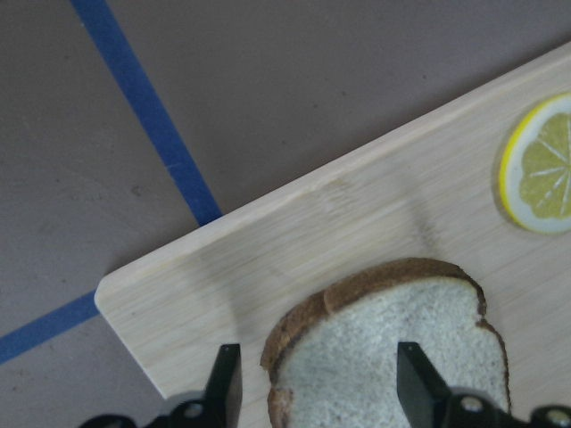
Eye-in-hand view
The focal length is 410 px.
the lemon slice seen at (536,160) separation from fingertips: 11.7 cm
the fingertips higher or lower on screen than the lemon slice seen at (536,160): lower
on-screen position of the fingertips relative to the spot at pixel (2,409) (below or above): above
